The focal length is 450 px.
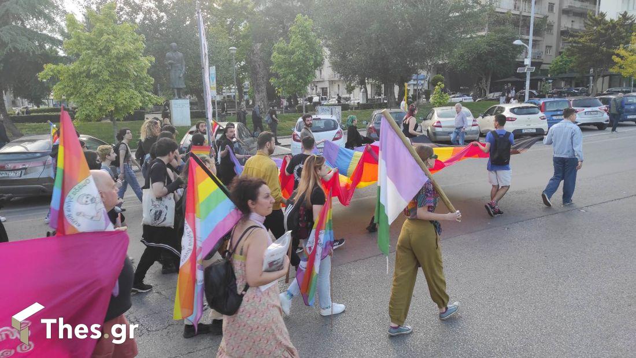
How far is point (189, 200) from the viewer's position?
3.49 metres

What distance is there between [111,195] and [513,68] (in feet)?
192

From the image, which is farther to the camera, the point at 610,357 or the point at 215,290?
the point at 610,357

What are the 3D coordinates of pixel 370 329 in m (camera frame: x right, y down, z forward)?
(0.47, 1.37, 4.04)

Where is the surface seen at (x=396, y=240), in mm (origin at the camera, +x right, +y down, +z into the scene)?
(1133, 886, 6445)

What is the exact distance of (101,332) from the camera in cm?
265

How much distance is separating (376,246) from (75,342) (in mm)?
4347

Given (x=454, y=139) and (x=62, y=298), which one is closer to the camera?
(x=62, y=298)

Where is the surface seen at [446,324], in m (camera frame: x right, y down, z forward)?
(1.18, 1.33, 4.10)

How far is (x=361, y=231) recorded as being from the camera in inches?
275

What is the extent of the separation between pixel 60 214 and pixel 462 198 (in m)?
7.65

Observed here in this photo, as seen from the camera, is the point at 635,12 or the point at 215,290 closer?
the point at 215,290

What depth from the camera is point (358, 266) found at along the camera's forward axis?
5547 millimetres

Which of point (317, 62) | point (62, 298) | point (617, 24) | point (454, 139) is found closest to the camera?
point (62, 298)

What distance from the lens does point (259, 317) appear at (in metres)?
2.60

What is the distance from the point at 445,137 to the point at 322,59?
13290 mm

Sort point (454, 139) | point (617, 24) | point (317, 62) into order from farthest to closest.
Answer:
1. point (617, 24)
2. point (317, 62)
3. point (454, 139)

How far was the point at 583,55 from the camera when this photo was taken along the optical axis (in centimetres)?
4634

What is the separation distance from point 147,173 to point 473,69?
178 ft

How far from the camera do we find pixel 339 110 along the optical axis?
902 inches

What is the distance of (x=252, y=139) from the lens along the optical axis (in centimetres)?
1372

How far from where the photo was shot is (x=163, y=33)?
31.1 metres

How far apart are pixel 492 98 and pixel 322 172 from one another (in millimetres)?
48498
